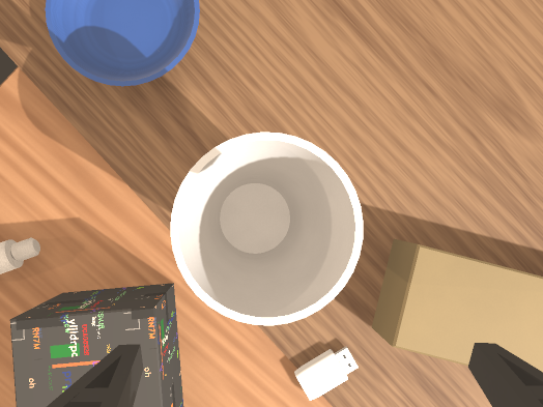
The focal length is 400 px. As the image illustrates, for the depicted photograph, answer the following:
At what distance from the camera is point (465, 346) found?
228 mm

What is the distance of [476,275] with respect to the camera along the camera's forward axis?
228mm

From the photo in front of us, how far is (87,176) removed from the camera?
0.811 feet

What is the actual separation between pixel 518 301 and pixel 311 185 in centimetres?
14.0

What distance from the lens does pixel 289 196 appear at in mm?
235

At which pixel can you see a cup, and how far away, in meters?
[266, 229], 0.250 meters

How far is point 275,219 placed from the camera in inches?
9.88

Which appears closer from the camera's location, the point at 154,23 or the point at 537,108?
the point at 154,23

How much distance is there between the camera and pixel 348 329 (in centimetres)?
25.9

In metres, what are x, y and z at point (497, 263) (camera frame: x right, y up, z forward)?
(0.145, -0.038, 0.267)

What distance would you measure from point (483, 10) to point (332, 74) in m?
0.108

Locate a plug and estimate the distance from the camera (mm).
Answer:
[325, 372], 249 mm

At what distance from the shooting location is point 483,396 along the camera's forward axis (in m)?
0.266

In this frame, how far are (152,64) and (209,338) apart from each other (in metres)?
0.175

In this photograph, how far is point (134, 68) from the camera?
0.241 metres

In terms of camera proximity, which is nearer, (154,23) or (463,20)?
(154,23)

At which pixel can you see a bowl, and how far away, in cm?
(122, 12), 24.3 cm

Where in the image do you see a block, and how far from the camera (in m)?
(478, 310), 0.228 m

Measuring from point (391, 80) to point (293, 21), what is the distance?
73 mm

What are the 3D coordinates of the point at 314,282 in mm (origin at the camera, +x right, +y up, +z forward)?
(17, -32, 166)
